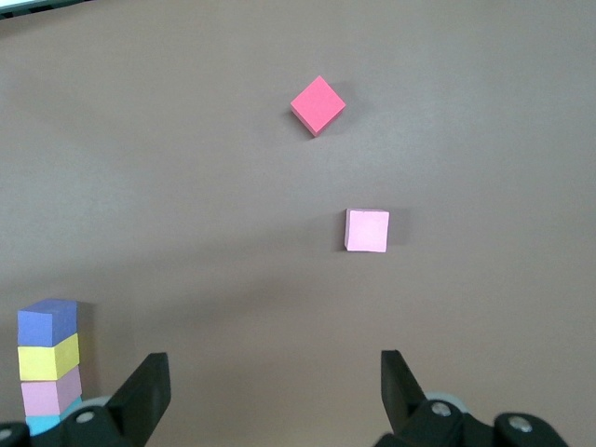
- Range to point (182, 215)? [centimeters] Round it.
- approximately 62 centimeters
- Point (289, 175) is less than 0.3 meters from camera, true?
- nope
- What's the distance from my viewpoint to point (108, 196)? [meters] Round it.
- approximately 0.63 meters
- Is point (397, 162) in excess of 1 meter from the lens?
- nope
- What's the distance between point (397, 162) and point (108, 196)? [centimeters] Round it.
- approximately 50 centimeters
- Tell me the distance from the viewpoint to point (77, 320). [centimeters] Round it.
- approximately 66 centimeters
